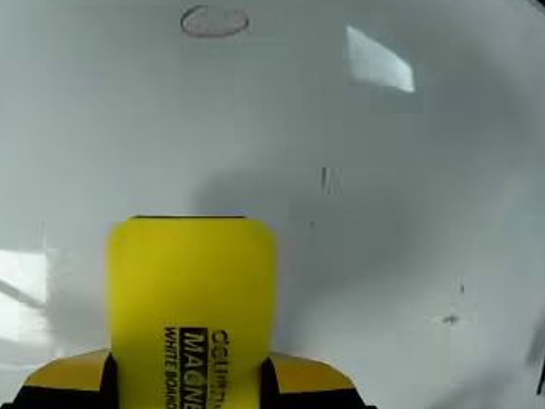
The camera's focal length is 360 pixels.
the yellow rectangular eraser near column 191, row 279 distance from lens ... 3.6in.
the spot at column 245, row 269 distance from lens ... 3.7in.
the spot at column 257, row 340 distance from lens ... 3.7in.
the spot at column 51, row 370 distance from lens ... 2.7in.
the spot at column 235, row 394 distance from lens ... 3.6in.
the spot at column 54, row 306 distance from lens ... 6.0in.
